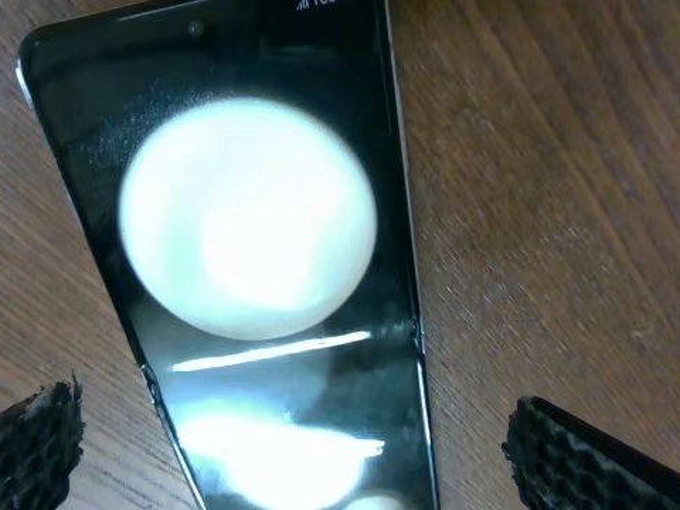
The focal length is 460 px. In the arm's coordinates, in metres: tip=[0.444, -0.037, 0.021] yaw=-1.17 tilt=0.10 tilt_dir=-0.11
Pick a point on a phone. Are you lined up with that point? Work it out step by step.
Phone: pixel (295, 410)
Spot straight below the gripper: (296, 349)
Offset right in the image ~ 0.000 m
Offset up in the image ~ -0.021 m
Image right, in the arm's axes = (cos(yaw), sin(yaw)) = (cos(-1.17), sin(-1.17)) = (0.390, -0.921)
Image up, in the arm's axes = (-sin(yaw), cos(yaw)) = (0.921, 0.390)
Move = offset right * image right + offset up * image up = 0.000 * (0.390, -0.921) + (-0.021) * (0.921, 0.390) = (-0.019, -0.008) m
New position = tip + move = (0.444, -0.037) + (-0.019, -0.008) = (0.425, -0.045) m
Distance to move = sqrt((-0.019)**2 + (-0.008)**2) = 0.021 m
Lined up (within 0.02 m)? 0.021 >= 0.02, so no
